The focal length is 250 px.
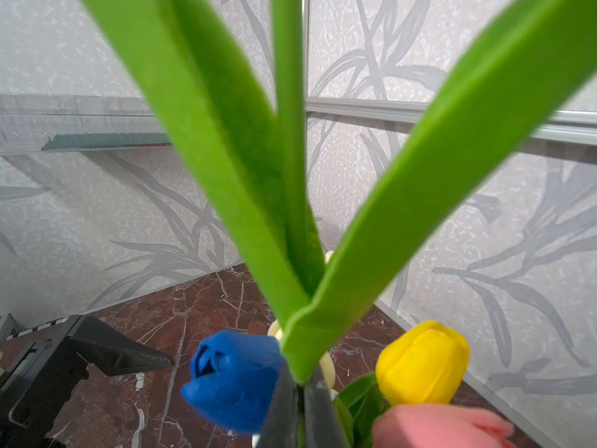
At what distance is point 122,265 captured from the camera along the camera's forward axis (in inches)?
24.86

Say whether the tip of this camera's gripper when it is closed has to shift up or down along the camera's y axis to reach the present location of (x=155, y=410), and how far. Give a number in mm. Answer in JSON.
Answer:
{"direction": "down", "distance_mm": 216}

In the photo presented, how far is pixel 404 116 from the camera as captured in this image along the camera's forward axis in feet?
1.40

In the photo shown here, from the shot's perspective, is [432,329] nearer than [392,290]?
Yes

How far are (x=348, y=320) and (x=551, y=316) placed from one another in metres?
0.45

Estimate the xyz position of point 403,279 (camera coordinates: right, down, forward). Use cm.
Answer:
(23.0, 11.5, 55.1)

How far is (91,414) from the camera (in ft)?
1.23

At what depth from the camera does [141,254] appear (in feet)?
2.12

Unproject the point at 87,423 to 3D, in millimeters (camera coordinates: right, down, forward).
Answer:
(-310, 275, 365)

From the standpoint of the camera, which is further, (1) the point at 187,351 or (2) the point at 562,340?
(1) the point at 187,351

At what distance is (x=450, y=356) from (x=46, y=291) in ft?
2.59

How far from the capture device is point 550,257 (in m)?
0.34

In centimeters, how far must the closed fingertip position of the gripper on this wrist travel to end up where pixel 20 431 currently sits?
21.9

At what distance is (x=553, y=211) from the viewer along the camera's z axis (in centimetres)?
32.3

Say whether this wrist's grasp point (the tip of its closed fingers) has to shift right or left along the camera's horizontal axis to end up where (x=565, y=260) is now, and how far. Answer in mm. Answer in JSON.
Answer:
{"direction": "right", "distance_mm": 345}

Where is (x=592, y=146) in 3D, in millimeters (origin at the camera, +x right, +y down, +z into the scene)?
(331, -82, 284)

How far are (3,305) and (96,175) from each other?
1.081 feet

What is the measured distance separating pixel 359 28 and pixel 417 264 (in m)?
0.46

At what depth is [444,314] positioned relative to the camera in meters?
0.48

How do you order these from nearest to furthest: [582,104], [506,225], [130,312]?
[582,104], [506,225], [130,312]

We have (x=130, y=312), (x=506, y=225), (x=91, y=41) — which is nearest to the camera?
(x=506, y=225)

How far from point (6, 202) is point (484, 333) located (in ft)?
2.98

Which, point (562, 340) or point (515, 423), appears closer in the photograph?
point (562, 340)

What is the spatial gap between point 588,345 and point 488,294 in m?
0.11

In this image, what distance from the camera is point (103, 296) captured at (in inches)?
24.89

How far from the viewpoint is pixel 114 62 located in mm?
495

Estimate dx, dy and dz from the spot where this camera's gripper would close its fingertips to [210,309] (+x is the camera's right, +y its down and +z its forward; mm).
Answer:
(-196, 128, 469)
